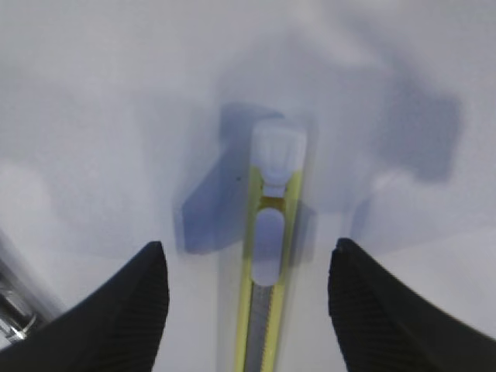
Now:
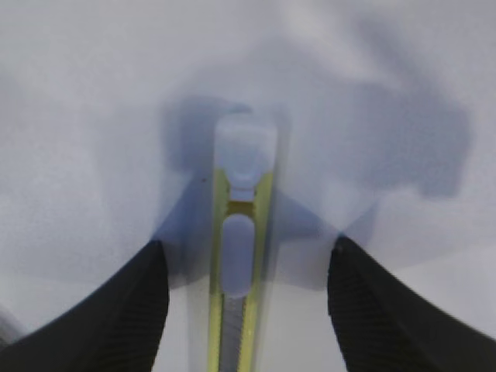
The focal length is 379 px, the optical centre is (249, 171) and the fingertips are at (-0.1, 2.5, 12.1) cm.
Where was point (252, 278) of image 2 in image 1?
[280, 269]
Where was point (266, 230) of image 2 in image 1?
[294, 222]
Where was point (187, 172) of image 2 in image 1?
[224, 170]
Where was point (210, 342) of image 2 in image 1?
[238, 330]
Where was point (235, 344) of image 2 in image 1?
[261, 334]
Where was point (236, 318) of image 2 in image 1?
[264, 308]
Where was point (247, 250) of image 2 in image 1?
[277, 241]
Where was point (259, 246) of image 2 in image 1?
[287, 238]
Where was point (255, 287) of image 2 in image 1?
[282, 276]
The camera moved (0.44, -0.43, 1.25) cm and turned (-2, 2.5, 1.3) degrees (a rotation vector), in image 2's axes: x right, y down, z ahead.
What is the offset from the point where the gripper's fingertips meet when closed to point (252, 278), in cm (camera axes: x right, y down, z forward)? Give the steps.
In image 1: (280, 269)
Lens distortion: small
Without the rotation = (280, 269) rotated by (2, -2.5, -1.3) degrees = (265, 254)
Disparity in y = 254 - 278 = -24 px
Pixels from centre = 254 - 171 = 83 px
Depth = (focal length × move down - pixels from centre × move ahead) / disparity = (379 × (-0.43) - 83 × 1.25) / (-24) = (-162.97 - 103.75) / (-24) = -266.72 / (-24) = 11.1 cm
Right of the camera = (x - centre x) × depth / focal length = (252 - 249) × 11.1 / 379 = 0.1 cm
Down from the camera = (y - centre y) × depth / focal length = (278 - 171) × 11.1 / 379 = 3.1 cm
From the fingertips = (right, down, depth) - fingertips = (0.1, 3.1, 11.1) - (-0.1, 2.5, 12.1) = (0.2, 0.6, -1.0) cm
Would closing now pinch that exact spot? yes
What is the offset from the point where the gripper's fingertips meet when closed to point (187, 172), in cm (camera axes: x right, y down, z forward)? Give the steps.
In image 1: (224, 170)
Lens distortion: small
Without the rotation = (224, 170) rotated by (2, -2.5, -1.3) degrees = (207, 157)
Disparity in x = 207 - 187 = 20 px
Pixels from centre = 207 - 249 = -42 px
Depth = (focal length × move right - pixels from centre × move ahead) / disparity = (379 × 0.44 - (-42) × 1.25) / 20 = (166.76 - (-52.5)) / 20 = 219.26 / 20 = 11.0 cm
Right of the camera = (x - centre x) × depth / focal length = (187 - 249) × 11.0 / 379 = -1.8 cm
Down from the camera = (y - centre y) × depth / focal length = (172 - 171) × 11.0 / 379 = 0.0 cm
From the fingertips = (right, down, depth) - fingertips = (-1.8, 0.0, 11.0) - (-0.1, 2.5, 12.1) = (-1.7, -2.5, -1.1) cm
Would closing now pinch that exact spot? no
